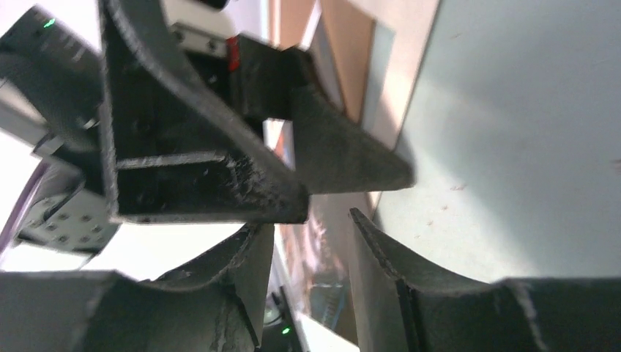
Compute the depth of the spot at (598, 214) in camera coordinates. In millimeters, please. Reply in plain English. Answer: Measured from the camera, the spot at (598, 214) is 84mm away.
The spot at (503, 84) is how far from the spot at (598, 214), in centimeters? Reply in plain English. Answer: The distance of the spot at (598, 214) from the spot at (503, 84) is about 5cm.
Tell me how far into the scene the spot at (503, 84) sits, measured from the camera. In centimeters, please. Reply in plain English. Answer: The distance between the lens and the spot at (503, 84) is 11cm.
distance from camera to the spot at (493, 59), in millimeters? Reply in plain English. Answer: From the lens, the spot at (493, 59) is about 108mm away.
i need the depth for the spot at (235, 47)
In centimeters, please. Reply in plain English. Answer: The spot at (235, 47) has a depth from the camera of 18cm.
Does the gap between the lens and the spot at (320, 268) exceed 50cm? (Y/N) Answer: N
